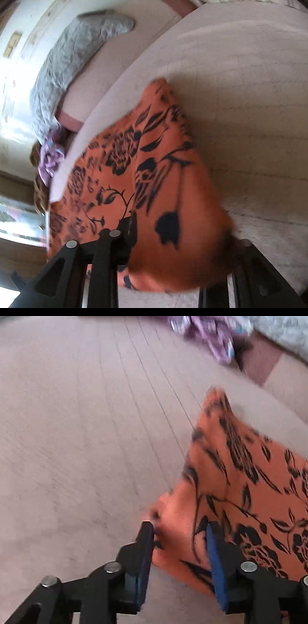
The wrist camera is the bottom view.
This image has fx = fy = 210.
The nearer to the camera, of the purple garment located at [203, 326] and the pale quilted bed located at [40, 442], is the pale quilted bed.
The spot at [275, 422] sits 373 millimeters from the camera.
Depth comparison of the spot at [87, 603] and the spot at [291, 479]: the farther is the spot at [291, 479].
The spot at [123, 327] is more remote from the camera than the spot at [152, 395] by 117 millimeters.
The distance of the pale quilted bed located at [40, 442] from the purple garment located at [203, 326] is about 432 millimeters.
The spot at [112, 449] lies at roughly 194 millimeters from the camera.
